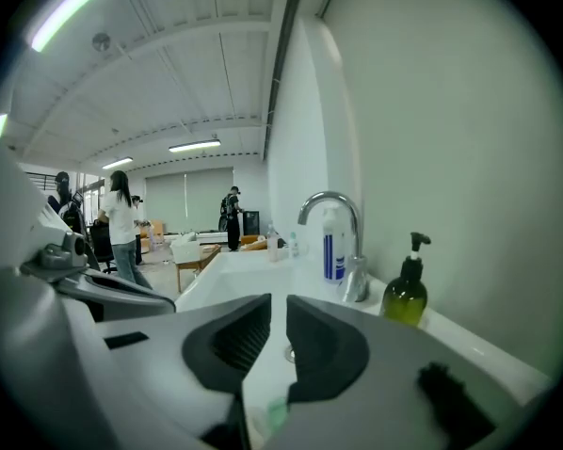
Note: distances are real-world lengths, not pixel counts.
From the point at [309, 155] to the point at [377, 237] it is 21 in.
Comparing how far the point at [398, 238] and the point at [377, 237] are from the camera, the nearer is the point at [398, 238].
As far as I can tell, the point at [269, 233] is 25 in from the camera.
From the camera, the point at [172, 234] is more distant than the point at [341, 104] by 123 in.
